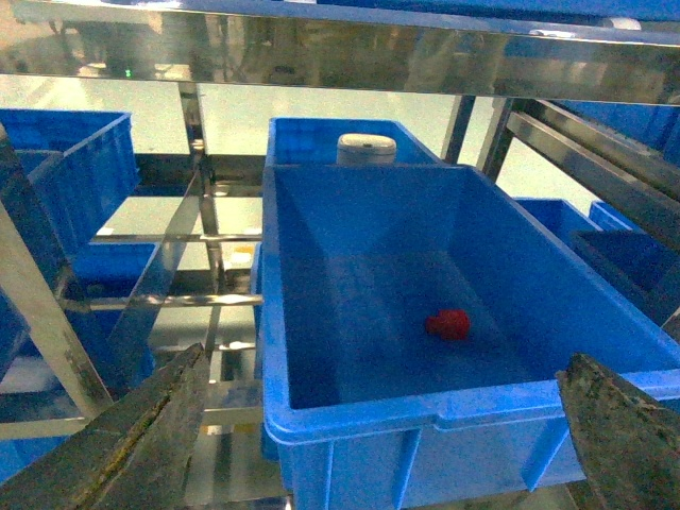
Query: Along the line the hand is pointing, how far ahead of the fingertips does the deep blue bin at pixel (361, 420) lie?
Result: 11.5 centimetres.
